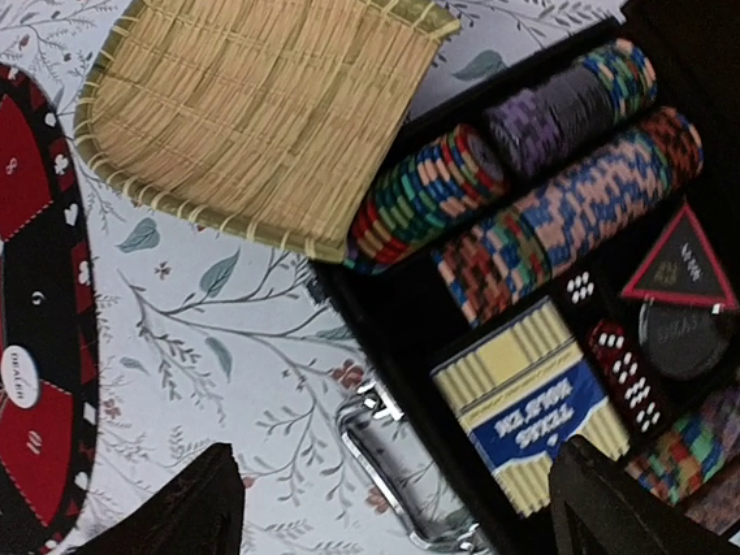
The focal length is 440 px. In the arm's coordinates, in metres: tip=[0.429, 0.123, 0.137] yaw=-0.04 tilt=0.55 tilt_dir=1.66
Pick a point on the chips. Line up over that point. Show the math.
Chips: pixel (545, 209)
Where the gripper would land: (413, 382)
Gap right in the image ≈ 0.059 m
Gap up in the image ≈ 0.072 m
Image right, in the arm's axes = (cos(yaw), sin(yaw)) = (cos(-0.04), sin(-0.04)) = (0.999, -0.040)
Image up, in the arm's axes = (-sin(yaw), cos(yaw)) = (0.040, 0.999)
Move = gap right · image right + gap up · image up = 0.059 · (0.999, -0.040) + 0.072 · (0.040, 0.999) = (0.062, 0.070) m
Target = tip + move = (0.429, 0.123) + (0.062, 0.070) = (0.491, 0.193) m
Distance to move = √(0.062² + 0.070²) = 0.094 m
Already lined up (within 0.02 m)? 0.094 ≥ 0.02, so no
